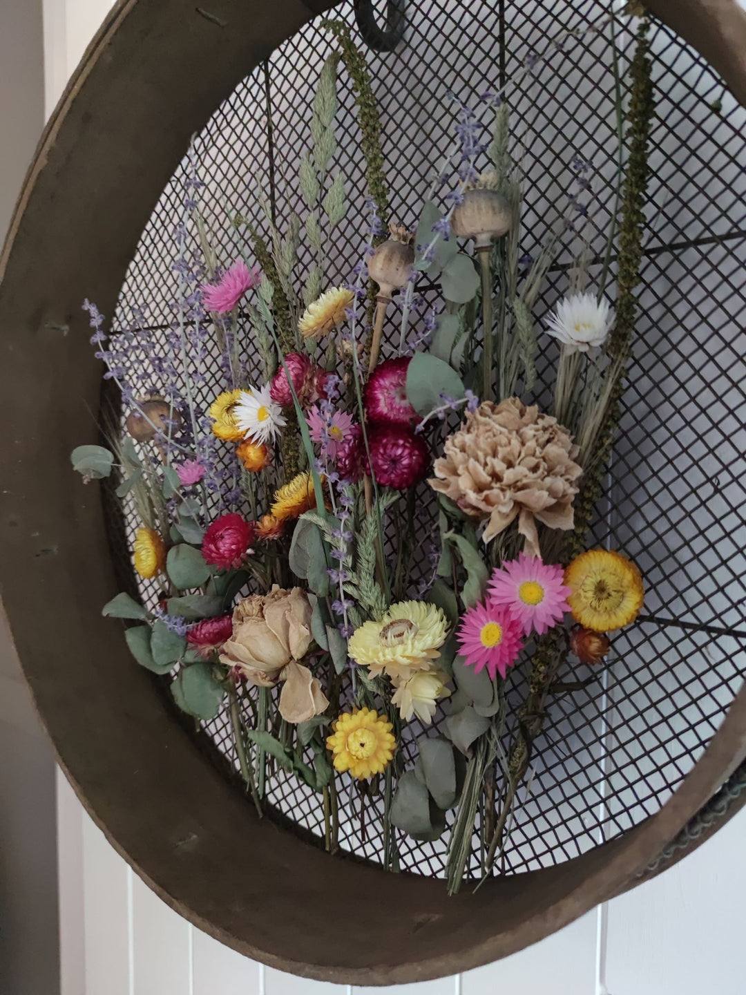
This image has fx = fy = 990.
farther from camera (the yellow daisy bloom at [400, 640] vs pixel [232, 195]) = Pixel [232, 195].
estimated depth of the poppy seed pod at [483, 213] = 0.403 m.
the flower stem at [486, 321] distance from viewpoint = 0.415 m.
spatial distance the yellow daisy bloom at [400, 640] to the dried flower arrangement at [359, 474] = 0.078 m.
